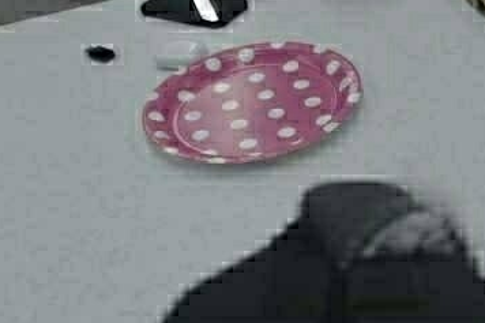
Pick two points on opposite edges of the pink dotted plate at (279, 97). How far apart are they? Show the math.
Real size ≈ 20.6 cm
Edge pixels: (143, 125), (359, 81)
Apparent size = √((359 - 143)² + (125 - 81)²) = 220 px
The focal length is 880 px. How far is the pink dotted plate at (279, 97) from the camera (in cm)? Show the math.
Depth = focal length × real size / apparent size = 880 × 20.6 / 220 = 82.4 cm
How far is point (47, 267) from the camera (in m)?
0.693
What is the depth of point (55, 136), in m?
0.843
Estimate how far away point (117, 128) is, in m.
0.840
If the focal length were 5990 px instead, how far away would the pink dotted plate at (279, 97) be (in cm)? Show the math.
Depth = focal length × real size / apparent size = 5990 × 20.6 / 220 = 560.9 cm
